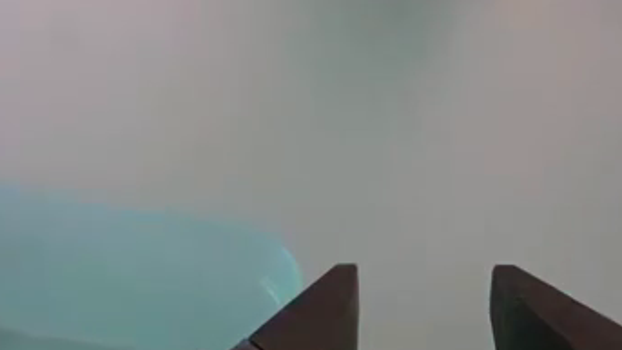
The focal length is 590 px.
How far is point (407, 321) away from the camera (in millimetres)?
225

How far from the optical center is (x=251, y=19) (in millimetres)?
358

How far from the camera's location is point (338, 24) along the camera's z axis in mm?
364

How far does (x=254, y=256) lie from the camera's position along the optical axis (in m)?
0.24

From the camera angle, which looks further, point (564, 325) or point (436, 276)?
point (436, 276)

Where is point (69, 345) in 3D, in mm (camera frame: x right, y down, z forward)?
(-82, 59, 209)

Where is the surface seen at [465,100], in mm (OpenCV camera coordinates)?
(87, -42, 325)

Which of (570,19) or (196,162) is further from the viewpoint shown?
(570,19)

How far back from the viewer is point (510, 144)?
11.99 inches

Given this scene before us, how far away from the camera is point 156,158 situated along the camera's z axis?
0.27m

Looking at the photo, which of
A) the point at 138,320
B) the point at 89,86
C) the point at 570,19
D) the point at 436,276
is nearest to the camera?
the point at 138,320

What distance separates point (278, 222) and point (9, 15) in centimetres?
20.1

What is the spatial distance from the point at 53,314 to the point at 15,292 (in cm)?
1.8

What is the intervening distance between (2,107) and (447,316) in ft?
0.73

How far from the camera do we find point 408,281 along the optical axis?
0.24m

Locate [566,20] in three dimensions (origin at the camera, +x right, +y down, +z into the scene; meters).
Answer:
(0.181, -0.109, 0.400)

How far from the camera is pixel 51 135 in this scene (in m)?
0.28

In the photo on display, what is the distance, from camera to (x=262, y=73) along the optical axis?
1.061 ft

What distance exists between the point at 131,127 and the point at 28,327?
106 mm

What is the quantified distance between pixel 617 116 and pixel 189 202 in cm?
24.8

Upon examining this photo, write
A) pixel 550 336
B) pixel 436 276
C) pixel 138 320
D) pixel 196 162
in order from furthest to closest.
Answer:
pixel 196 162, pixel 436 276, pixel 138 320, pixel 550 336

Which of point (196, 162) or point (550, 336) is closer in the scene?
point (550, 336)

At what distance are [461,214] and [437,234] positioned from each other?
0.70 inches
